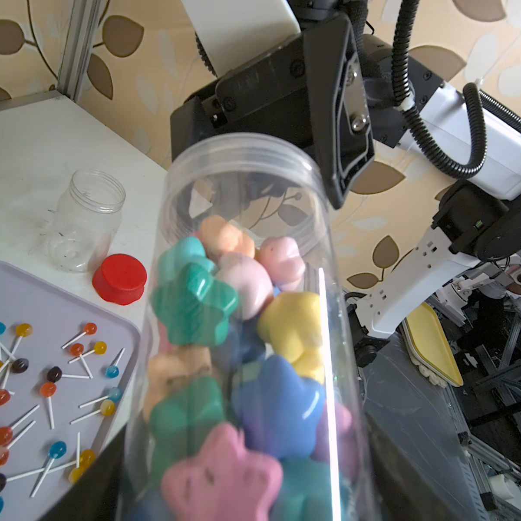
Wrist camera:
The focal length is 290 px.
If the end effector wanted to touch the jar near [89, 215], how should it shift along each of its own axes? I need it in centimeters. Move the gripper 20.2 centimeters to the left, 2.8 centimeters down and 27.8 centimeters forward.
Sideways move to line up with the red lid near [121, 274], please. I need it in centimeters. Probably 19.5 centimeters to the left.
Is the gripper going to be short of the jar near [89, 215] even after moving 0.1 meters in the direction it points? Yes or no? Yes.
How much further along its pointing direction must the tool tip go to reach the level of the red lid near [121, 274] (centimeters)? The red lid near [121, 274] is 30.9 centimeters ahead.
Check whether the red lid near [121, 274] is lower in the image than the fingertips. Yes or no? No.
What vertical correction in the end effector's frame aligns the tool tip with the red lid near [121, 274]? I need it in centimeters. Move 12.2 centimeters down.
